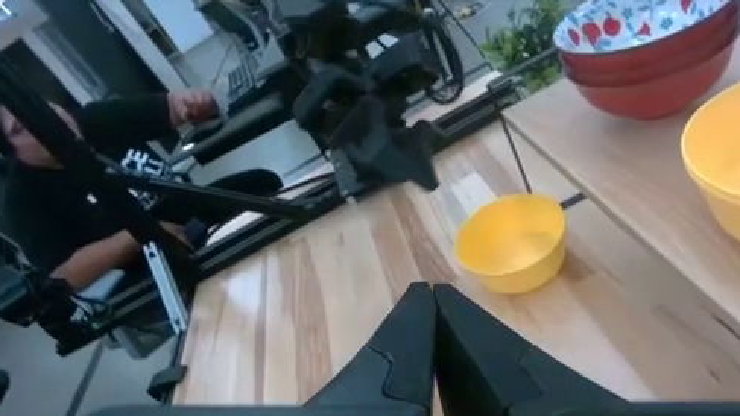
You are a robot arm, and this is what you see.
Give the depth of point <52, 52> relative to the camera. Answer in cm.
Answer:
352.6 centimetres
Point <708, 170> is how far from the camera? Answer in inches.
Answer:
10.7 inches
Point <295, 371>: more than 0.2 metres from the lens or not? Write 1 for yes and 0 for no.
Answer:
1
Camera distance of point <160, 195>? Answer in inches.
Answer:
29.9 inches
